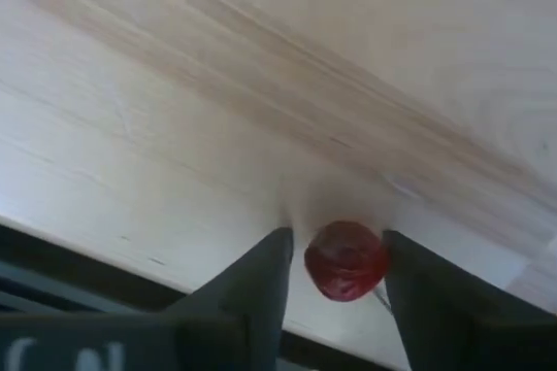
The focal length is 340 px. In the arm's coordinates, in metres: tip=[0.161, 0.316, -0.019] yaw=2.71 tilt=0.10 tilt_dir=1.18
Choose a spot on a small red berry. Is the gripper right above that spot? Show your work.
Small red berry: pixel (345, 261)
Where the gripper would land: (340, 242)
Gap right in the image ~ -0.001 m
Gap up in the image ~ 0.007 m, ignoring height (the point only appears below the landing spot because of the viewpoint)
Image right, in the arm's axes = (cos(yaw), sin(yaw)) = (cos(2.71), sin(2.71)) = (-0.908, 0.418)
Image up, in the arm's axes = (-sin(yaw), cos(yaw)) = (-0.418, -0.908)
Move = gap right * image right + gap up * image up = -0.001 * (-0.908, 0.418) + 0.007 * (-0.418, -0.908) = (-0.002, -0.007) m
New position = tip + move = (0.161, 0.316) + (-0.002, -0.007) = (0.159, 0.309) m
Distance to move = sqrt((-0.002)**2 + (-0.007)**2) = 0.007 m
Lined up (within 0.02 m)? 0.007 < 0.02, so yes
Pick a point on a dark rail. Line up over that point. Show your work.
Dark rail: pixel (103, 300)
Where the gripper would land: (340, 242)
Gap right in the image ~ -0.083 m
Gap up in the image ~ -0.023 m
Image right, in the arm's axes = (cos(yaw), sin(yaw)) = (cos(2.71), sin(2.71)) = (-0.908, 0.418)
Image up, in the arm's axes = (-sin(yaw), cos(yaw)) = (-0.418, -0.908)
Move = gap right * image right + gap up * image up = -0.083 * (-0.908, 0.418) + (-0.023) * (-0.418, -0.908) = (0.085, -0.014) m
New position = tip + move = (0.161, 0.316) + (0.085, -0.014) = (0.246, 0.302) m
Distance to move = sqrt(0.085**2 + (-0.014)**2) = 0.086 m
Lined up before moving (within 0.02 m)? 0.086 >= 0.02, so no
